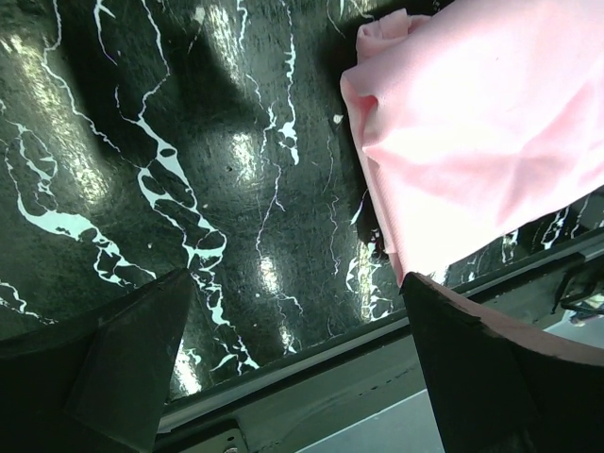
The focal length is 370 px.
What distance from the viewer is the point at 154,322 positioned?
0.106 m

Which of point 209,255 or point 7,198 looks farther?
point 209,255

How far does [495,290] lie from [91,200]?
0.395 m

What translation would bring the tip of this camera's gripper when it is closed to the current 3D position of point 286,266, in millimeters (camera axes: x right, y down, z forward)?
(-10, 7, 112)

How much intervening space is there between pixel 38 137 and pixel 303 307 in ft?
0.665

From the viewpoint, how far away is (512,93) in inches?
8.43

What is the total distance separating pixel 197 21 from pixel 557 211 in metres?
0.372

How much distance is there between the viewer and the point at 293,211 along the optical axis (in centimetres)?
23.9

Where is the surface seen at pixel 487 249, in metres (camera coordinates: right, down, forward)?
(0.177, 0.019, 0.352)

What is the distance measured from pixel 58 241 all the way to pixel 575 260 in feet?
1.703

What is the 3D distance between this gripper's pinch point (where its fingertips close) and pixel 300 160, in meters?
0.094

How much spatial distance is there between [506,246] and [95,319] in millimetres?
372

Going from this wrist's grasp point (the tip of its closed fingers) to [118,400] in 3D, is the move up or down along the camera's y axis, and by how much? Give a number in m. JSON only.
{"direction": "down", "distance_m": 0.020}

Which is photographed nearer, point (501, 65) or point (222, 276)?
point (501, 65)

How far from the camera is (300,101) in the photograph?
0.662 ft

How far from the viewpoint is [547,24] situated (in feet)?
0.625

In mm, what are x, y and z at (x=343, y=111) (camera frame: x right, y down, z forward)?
(24, -69, 215)

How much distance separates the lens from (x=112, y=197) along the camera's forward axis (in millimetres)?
189

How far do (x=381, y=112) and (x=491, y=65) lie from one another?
0.067 m

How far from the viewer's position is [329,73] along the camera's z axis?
20.0 cm

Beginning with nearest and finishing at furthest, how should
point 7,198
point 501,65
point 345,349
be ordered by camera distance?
point 7,198 < point 501,65 < point 345,349

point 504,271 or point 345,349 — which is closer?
point 345,349

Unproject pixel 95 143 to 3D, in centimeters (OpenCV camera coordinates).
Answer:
(-9.8, -4.1, 17.3)

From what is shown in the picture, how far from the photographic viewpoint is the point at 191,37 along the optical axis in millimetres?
166

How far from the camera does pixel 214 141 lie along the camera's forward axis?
0.638 feet

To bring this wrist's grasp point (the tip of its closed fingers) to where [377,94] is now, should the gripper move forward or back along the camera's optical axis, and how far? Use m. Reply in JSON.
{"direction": "forward", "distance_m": 0.027}

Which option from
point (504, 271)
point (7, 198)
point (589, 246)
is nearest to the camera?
point (7, 198)
